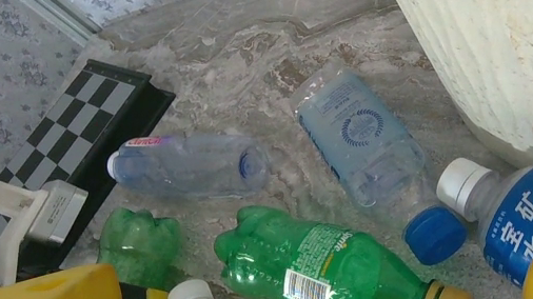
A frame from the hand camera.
Prompt: Distance from the end of the fingers to the plastic bottles, please. Report lengths in cm. Leave out the unit.
Response: 13.7

